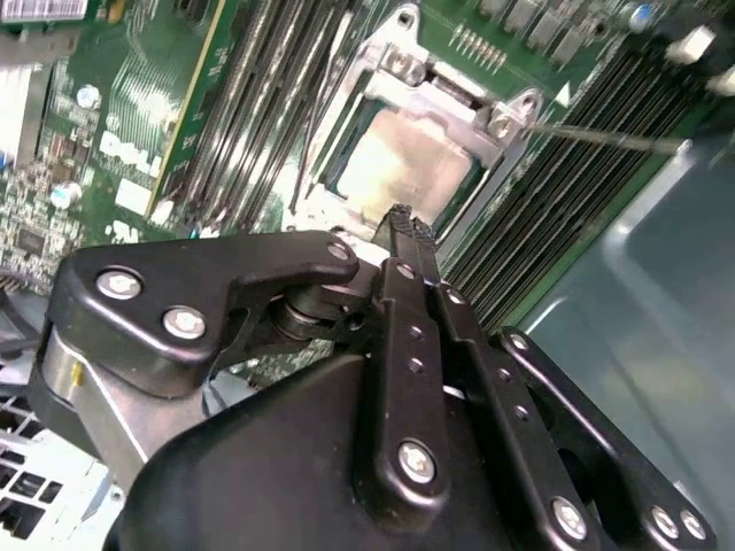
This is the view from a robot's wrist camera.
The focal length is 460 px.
The distance of the thin metal lever @ [609, 140] from the spot at [72, 28] is about 0.19 metres.
Along the camera's viewing axis, the spot at [498, 248] is 0.20 metres out.
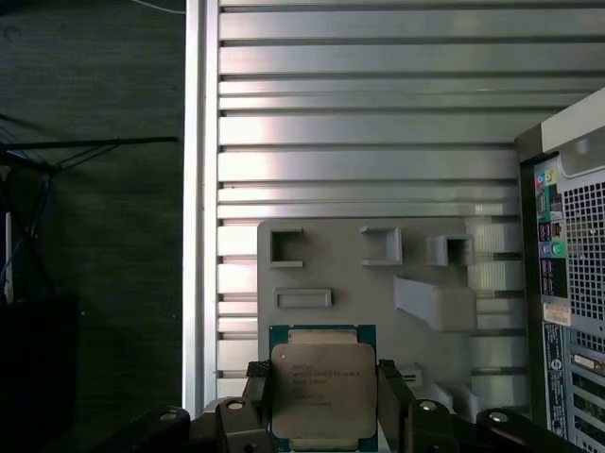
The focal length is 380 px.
The distance of the spot at [43, 245] from the grey holder @ [378, 283] is about 1.27 metres.
Along the camera's viewing axis, the spot at [332, 227] is 0.39 metres out.
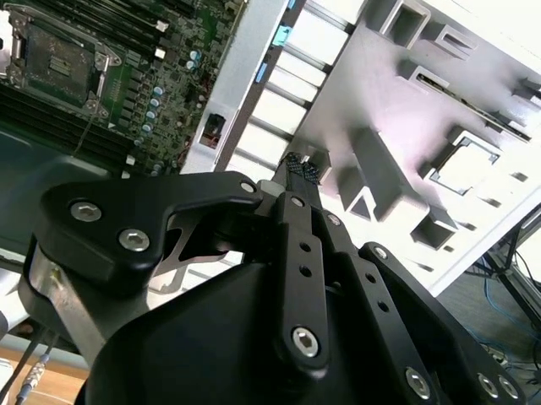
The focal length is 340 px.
The distance of the cpu @ [463, 166] from the bare processor socket @ [54, 54] is about 0.42 metres.
Along the camera's viewing axis, the cpu @ [463, 166] is 0.35 metres out.
